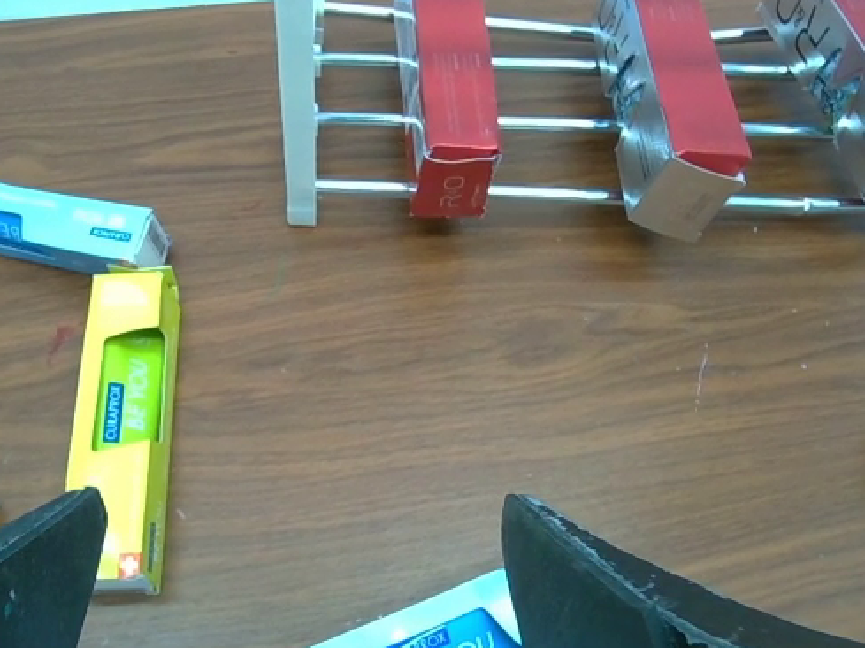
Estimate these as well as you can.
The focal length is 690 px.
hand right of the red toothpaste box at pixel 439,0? no
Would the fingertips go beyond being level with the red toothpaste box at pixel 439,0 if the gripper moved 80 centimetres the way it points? yes
